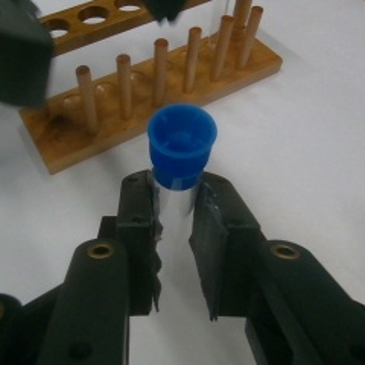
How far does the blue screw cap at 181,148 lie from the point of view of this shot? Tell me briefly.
It's about 6.8 centimeters away.
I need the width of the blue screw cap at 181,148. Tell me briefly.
Looks like 1.2 centimeters.
